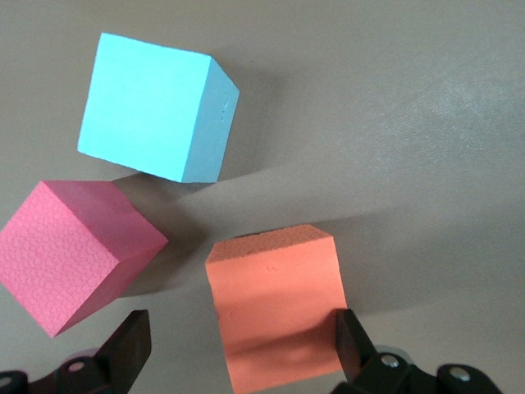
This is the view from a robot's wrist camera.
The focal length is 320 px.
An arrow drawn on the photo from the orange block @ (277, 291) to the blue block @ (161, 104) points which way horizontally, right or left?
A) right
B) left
B) left
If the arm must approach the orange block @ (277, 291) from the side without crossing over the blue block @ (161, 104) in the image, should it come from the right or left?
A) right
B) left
A) right
